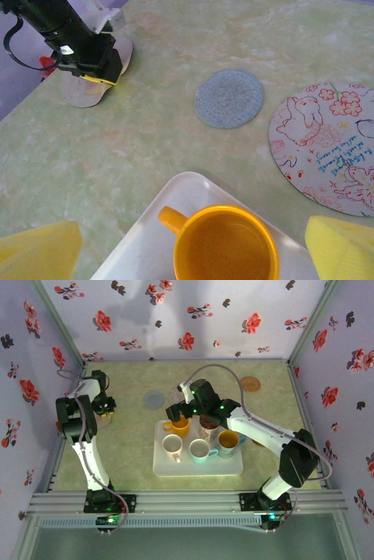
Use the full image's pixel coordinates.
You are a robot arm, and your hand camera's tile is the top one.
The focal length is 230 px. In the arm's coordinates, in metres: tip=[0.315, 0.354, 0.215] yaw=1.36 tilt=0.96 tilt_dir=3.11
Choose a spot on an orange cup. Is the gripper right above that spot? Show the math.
Orange cup: at (225, 248)
Going straight down, the gripper lands at: (236, 251)
Offset right in the image: about -0.012 m
Offset up in the image: about 0.004 m
Image right, in the arm's axes = (cos(yaw), sin(yaw)) = (cos(1.36), sin(1.36)) = (0.209, 0.978)
Image up, in the arm's axes = (-sin(yaw), cos(yaw)) = (-0.978, 0.209)
Move = offset right * image right + offset up * image up = -0.012 * (0.209, 0.978) + 0.004 * (-0.978, 0.209) = (-0.006, -0.011) m
New position = tip + move = (0.315, 0.354) + (-0.006, -0.011) = (0.309, 0.343) m
Distance to move = sqrt((-0.006)^2 + (-0.011)^2) = 0.013 m
Lined up (within 0.02 m)? 0.013 < 0.02, so yes
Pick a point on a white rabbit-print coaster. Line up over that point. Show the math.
White rabbit-print coaster: at (327, 151)
Going straight down, the gripper lands at: (236, 251)
Offset right in the image: about 0.124 m
Offset up in the image: about 0.107 m
Image right, in the arm's axes = (cos(yaw), sin(yaw)) = (cos(1.36), sin(1.36)) = (0.209, 0.978)
Image up, in the arm's axes = (-sin(yaw), cos(yaw)) = (-0.978, 0.209)
Move = offset right * image right + offset up * image up = 0.124 * (0.209, 0.978) + 0.107 * (-0.978, 0.209) = (-0.079, 0.144) m
New position = tip + move = (0.315, 0.354) + (-0.079, 0.144) = (0.236, 0.498) m
Distance to move = sqrt((-0.079)^2 + 0.144^2) = 0.164 m
Already lined up (within 0.02 m)? 0.164 >= 0.02, so no
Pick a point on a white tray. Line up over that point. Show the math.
White tray: at (141, 245)
Going straight down, the gripper lands at: (236, 251)
Offset right in the image: about -0.119 m
Offset up in the image: about 0.010 m
Image right, in the arm's axes = (cos(yaw), sin(yaw)) = (cos(1.36), sin(1.36)) = (0.209, 0.978)
Image up, in the arm's axes = (-sin(yaw), cos(yaw)) = (-0.978, 0.209)
Move = offset right * image right + offset up * image up = -0.119 * (0.209, 0.978) + 0.010 * (-0.978, 0.209) = (-0.035, -0.114) m
New position = tip + move = (0.315, 0.354) + (-0.035, -0.114) = (0.280, 0.240) m
Distance to move = sqrt((-0.035)^2 + (-0.114)^2) = 0.119 m
Already lined up (within 0.02 m)? 0.119 >= 0.02, so no
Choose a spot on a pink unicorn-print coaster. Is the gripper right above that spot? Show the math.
Pink unicorn-print coaster: at (82, 94)
Going straight down, the gripper lands at: (236, 251)
Offset right in the image: about -0.265 m
Offset up in the image: about 0.288 m
Image right, in the arm's axes = (cos(yaw), sin(yaw)) = (cos(1.36), sin(1.36)) = (0.209, 0.978)
Image up, in the arm's axes = (-sin(yaw), cos(yaw)) = (-0.978, 0.209)
Move = offset right * image right + offset up * image up = -0.265 * (0.209, 0.978) + 0.288 * (-0.978, 0.209) = (-0.337, -0.199) m
New position = tip + move = (0.315, 0.354) + (-0.337, -0.199) = (-0.022, 0.155) m
Distance to move = sqrt((-0.337)^2 + (-0.199)^2) = 0.391 m
Lined up (within 0.02 m)? 0.391 >= 0.02, so no
